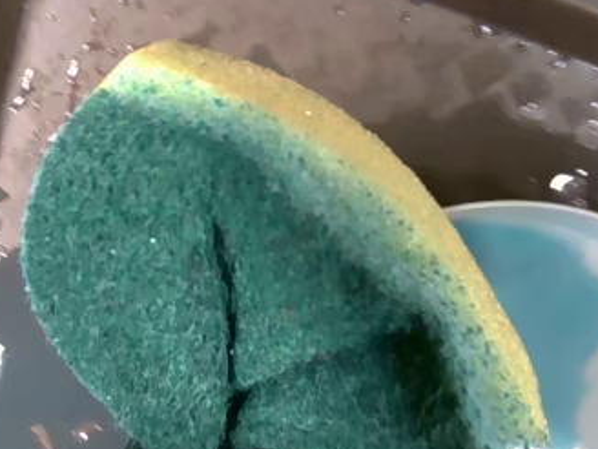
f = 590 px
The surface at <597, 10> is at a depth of 18 centimetres.
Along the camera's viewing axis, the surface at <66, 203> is 7 centimetres out.
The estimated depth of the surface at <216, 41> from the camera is 17 centimetres.
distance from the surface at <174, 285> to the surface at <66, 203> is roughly 2 centimetres
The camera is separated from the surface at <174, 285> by 7 centimetres.
